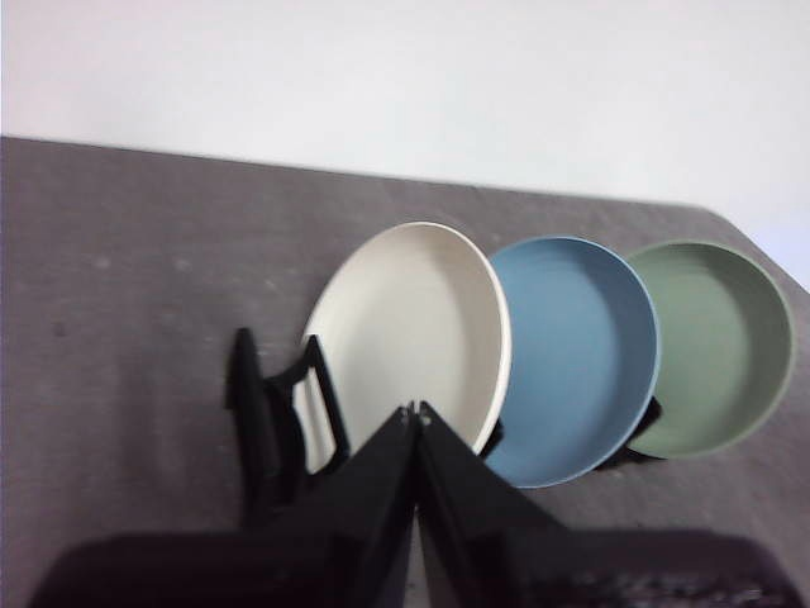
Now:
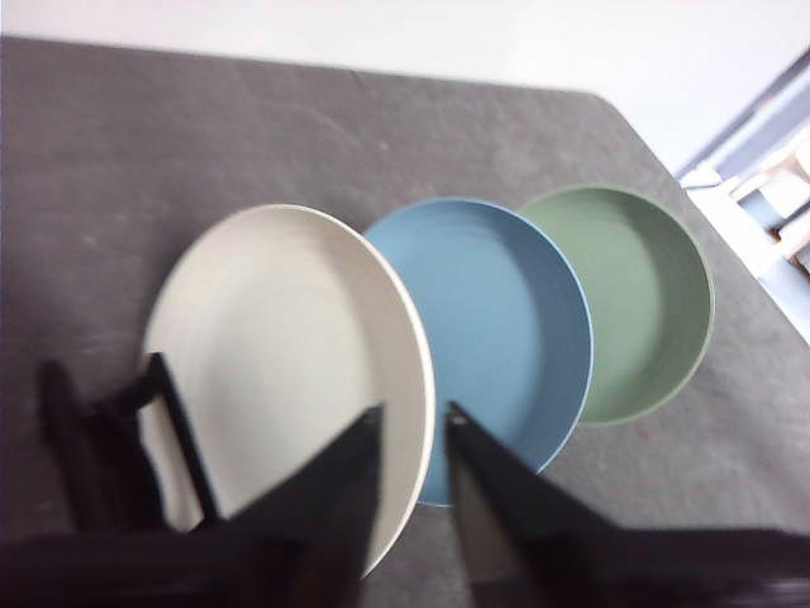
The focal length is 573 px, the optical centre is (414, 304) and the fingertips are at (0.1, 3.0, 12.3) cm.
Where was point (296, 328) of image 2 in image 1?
[413, 321]
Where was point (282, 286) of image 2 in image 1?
[405, 291]
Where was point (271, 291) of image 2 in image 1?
[396, 296]
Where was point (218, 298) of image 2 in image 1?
[358, 305]
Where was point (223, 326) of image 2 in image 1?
[360, 326]
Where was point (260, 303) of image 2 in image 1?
[388, 306]
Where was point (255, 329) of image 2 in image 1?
[383, 326]
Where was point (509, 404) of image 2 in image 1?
[591, 404]
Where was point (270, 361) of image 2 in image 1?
[392, 349]
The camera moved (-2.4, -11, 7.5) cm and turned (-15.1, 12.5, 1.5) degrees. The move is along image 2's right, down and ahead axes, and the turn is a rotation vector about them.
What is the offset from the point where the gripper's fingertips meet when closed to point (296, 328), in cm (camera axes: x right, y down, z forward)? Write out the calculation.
Same point in image 1: (413, 321)
Lens distortion: small
Corrected for the turn = (413, 321) rotated by (15.1, -12.5, -1.5) degrees = (282, 167)
Disparity in y = 167 − 328 = -161 px
Pixels from centre = 167 − 304 = -137 px
Depth = (focal length × move down − pixels from centre × move ahead) / disparity = (573 × (-11) − (-137) × 7.5) / (-161) = (-6303 − (-1027.5)) / (-161) = -5275.5 / (-161) = 32.8 cm
Right of the camera = (x − centre x) × depth / focal length = (296 − 414) × 32.8 / 573 = -6.8 cm
Down from the camera = (y − centre y) × depth / focal length = (328 − 304) × 32.8 / 573 = 1.4 cm
From the fingertips = (right, down, depth) − fingertips = (-6.8, 1.4, 32.8) − (0.1, 3.0, 12.3) = (-6.9, -1.6, 20.5) cm
Is that point where the fingertips would close? no
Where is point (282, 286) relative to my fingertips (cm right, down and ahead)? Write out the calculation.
Same point in image 1: (405, 291)
Lens distortion: small
Corrected for the turn = (405, 291) rotated by (15.1, -12.5, -1.5) degrees = (271, 134)
Disparity in y = 134 − 286 = -152 px
Pixels from centre = 134 − 304 = -170 px
Depth = (focal length × move down − pixels from centre × move ahead) / disparity = (573 × (-11) − (-170) × 7.5) / (-152) = (-6303 − (-1275)) / (-152) = -5028 / (-152) = 33.1 cm
Right of the camera = (x − centre x) × depth / focal length = (282 − 414) × 33.1 / 573 = -7.6 cm
Down from the camera = (y − centre y) × depth / focal length = (286 − 304) × 33.1 / 573 = -1.0 cm
From the fingertips = (right, down, depth) − fingertips = (-7.6, -1.0, 33.1) − (0.1, 3.0, 12.3) = (-7.7, -4.0, 20.8) cm
Is that point where the fingertips would close? no
